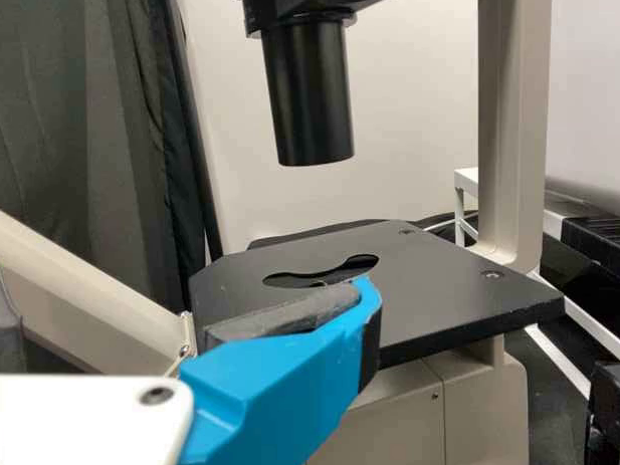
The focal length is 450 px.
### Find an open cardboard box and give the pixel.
This photo doesn't show any open cardboard box.

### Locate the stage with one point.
[440, 295]

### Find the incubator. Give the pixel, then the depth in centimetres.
The camera can't see the incubator from here.

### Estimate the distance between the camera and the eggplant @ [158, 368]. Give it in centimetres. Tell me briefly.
This photo doesn't show any eggplant.

